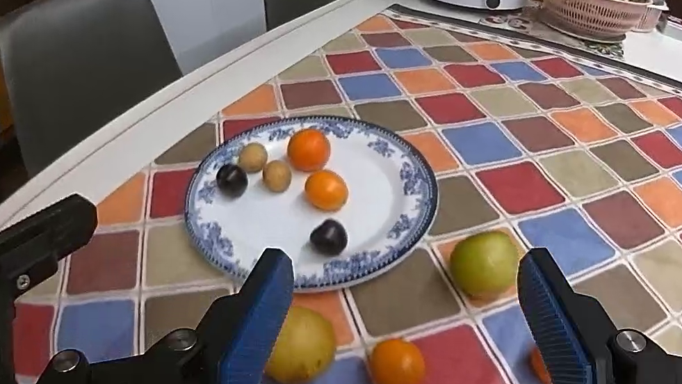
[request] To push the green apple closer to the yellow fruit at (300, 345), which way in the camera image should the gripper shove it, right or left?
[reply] left
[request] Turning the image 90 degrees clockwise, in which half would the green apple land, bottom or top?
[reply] bottom
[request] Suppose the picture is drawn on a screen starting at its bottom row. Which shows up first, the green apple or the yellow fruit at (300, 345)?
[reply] the yellow fruit
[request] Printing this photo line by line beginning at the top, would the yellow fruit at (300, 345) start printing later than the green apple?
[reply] yes
